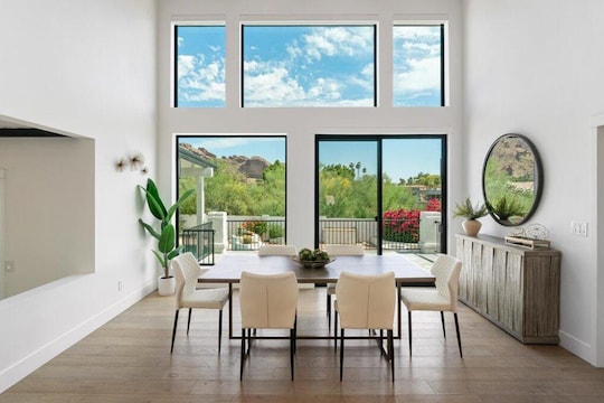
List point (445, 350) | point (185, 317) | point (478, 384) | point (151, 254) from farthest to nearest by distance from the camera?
point (151, 254) → point (185, 317) → point (445, 350) → point (478, 384)

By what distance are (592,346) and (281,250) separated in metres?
3.20

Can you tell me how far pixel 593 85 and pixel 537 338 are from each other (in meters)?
2.42

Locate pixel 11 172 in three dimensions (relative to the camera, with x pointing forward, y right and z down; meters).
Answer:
(3.93, -3.17, -0.31)

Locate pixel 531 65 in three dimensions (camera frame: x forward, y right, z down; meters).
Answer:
(3.97, 2.57, -1.52)

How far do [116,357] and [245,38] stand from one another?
16.3ft

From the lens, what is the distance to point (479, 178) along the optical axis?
17.2 feet

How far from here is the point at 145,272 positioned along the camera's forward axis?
5354mm

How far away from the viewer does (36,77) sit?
307cm

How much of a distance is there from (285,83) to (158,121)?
2.18 m

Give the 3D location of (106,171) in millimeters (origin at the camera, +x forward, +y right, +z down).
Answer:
(4223, -2293, -351)

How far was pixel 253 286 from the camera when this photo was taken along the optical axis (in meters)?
2.92

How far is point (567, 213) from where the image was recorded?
11.4ft

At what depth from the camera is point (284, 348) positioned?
353 centimetres

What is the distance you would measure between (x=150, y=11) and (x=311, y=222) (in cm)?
414

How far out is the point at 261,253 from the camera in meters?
4.47

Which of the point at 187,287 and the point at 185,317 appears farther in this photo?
the point at 185,317

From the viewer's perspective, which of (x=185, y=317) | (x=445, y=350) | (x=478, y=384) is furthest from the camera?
(x=185, y=317)

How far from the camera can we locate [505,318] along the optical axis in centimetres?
387

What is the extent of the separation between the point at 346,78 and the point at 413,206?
2417mm

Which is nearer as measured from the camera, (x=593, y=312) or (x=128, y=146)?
(x=593, y=312)

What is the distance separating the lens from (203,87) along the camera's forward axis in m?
5.98

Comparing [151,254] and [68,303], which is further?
[151,254]
